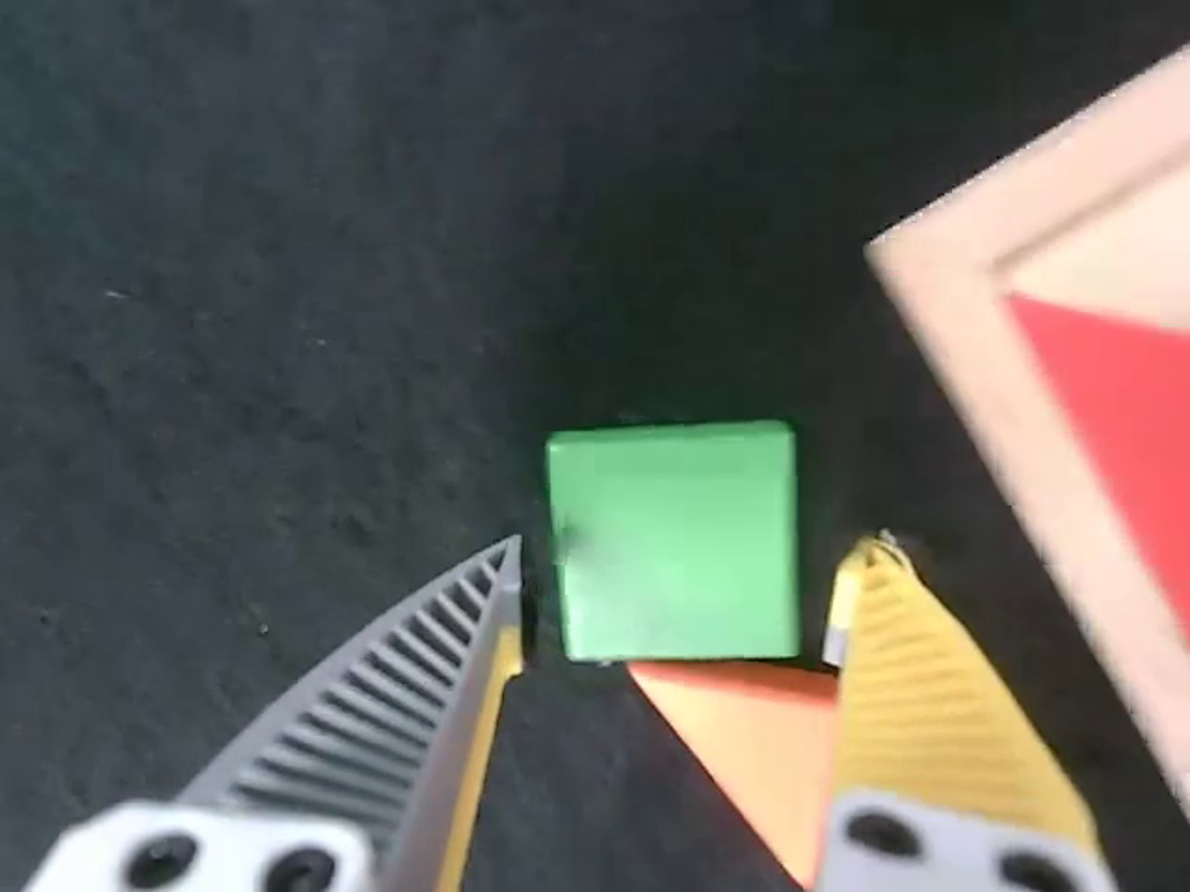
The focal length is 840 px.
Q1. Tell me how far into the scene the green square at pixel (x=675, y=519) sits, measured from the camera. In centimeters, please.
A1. 12.0

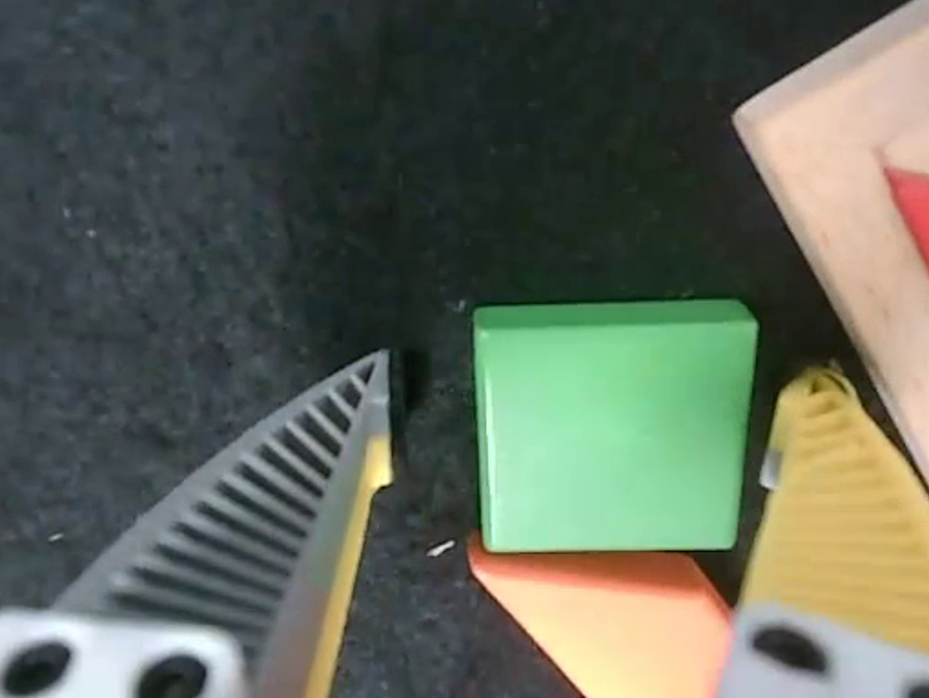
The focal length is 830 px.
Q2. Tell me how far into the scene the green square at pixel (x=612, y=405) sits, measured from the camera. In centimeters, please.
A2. 10.9

